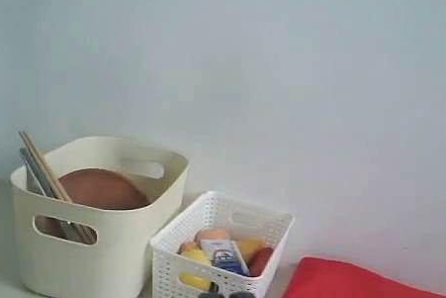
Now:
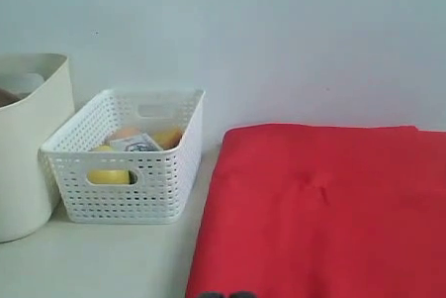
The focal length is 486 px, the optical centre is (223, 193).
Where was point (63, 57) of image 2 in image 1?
[186, 161]
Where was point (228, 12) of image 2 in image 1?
[335, 162]
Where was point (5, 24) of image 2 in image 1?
[148, 119]
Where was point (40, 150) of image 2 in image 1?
[148, 244]
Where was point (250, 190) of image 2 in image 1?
out of view
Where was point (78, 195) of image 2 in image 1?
[166, 287]
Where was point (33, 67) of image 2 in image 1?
[157, 158]
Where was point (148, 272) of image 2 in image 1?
out of view
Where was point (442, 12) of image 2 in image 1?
out of view
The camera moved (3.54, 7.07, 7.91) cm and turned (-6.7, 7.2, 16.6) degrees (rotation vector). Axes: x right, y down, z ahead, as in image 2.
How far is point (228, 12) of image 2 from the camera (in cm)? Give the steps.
Same point in image 1: (335, 162)
Lens distortion: small
Without the rotation = (335, 162) rotated by (6.7, -7.2, -16.6) degrees = (253, 84)
Disparity in y = 84 - 12 = 72 px
Pixels from centre = 84 - 193 = -109 px
Depth = (focal length * move down - pixels from centre * move ahead) / disparity = (486 * 7.07 - (-109) * 7.91) / 72 = (3436.02 - (-862.19)) / 72 = 4298.21 / 72 = 59.7 cm
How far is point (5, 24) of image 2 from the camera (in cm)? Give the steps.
Same point in image 1: (148, 119)
Lens distortion: small
Without the rotation = (148, 119) rotated by (6.7, -7.2, -16.6) degrees = (54, 92)
Disparity in y = 92 - 24 = 68 px
Pixels from centre = 92 - 193 = -101 px
Depth = (focal length * move down - pixels from centre * move ahead) / disparity = (486 * 7.07 - (-101) * 7.91) / 68 = (3436.02 - (-798.91)) / 68 = 4234.93 / 68 = 62.3 cm
